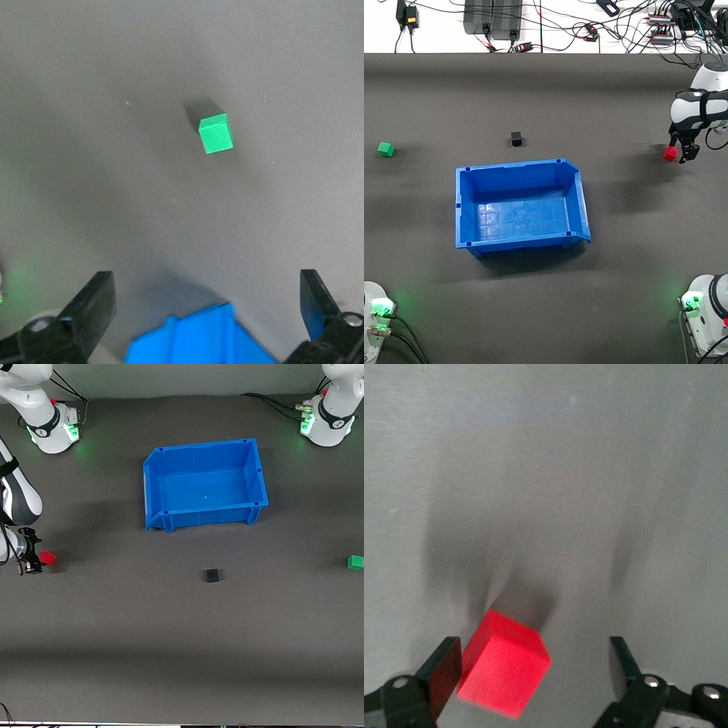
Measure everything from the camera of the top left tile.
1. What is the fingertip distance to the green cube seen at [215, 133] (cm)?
26 cm
